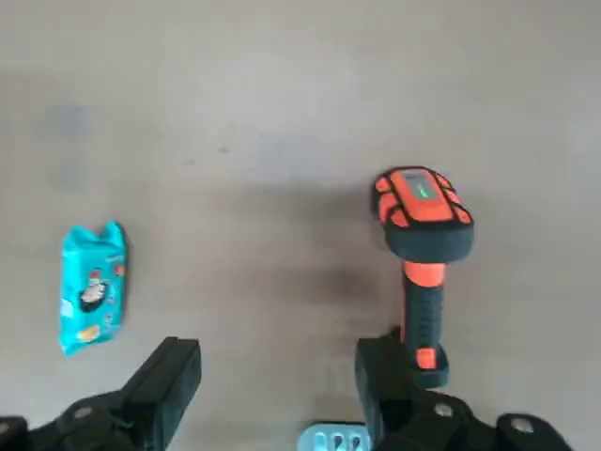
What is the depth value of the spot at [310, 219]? approx. 36.3 cm
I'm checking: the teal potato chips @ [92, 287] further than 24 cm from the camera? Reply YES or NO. YES
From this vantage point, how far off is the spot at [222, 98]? approx. 34.1 cm
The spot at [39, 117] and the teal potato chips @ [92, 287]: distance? approx. 17.2 cm
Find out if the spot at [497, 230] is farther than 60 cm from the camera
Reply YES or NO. NO
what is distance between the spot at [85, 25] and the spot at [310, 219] approx. 27.3 cm
